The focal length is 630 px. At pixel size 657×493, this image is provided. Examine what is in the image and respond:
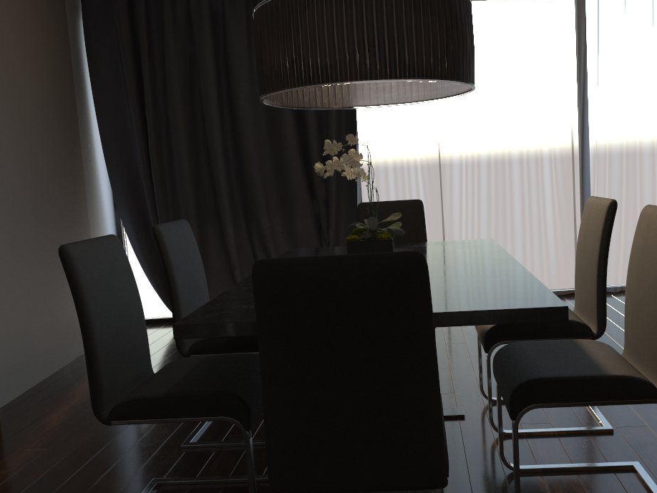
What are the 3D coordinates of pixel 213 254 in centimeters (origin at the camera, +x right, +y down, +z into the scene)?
(-87, 6, 494)

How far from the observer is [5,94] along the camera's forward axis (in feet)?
12.4

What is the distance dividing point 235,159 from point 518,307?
3.65 m

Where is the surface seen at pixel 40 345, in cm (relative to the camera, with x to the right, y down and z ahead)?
(-173, 59, 398)

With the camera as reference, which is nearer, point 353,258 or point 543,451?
point 353,258

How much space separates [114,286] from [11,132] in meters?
2.10

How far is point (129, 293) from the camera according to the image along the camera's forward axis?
7.54ft

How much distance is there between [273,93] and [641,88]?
398 cm

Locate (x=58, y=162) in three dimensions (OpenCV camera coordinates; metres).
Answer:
(-1.78, -0.56, 4.34)

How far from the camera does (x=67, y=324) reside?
14.2ft

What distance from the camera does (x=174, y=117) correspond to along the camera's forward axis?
480 centimetres

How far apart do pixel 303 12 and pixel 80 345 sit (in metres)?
3.30

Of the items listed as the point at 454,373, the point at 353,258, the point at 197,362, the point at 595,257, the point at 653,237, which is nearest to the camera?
the point at 353,258

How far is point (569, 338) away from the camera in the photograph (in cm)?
250

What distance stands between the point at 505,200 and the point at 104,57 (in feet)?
10.8

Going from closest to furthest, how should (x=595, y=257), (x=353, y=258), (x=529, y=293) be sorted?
(x=353, y=258)
(x=529, y=293)
(x=595, y=257)

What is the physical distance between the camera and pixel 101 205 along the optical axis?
16.3 ft

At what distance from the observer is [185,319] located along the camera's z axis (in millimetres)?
1776

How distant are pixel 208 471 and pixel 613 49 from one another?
173 inches

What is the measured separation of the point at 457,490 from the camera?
7.21 ft

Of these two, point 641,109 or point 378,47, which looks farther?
point 641,109

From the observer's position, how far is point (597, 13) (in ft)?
15.7

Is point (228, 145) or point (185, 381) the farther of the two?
point (228, 145)
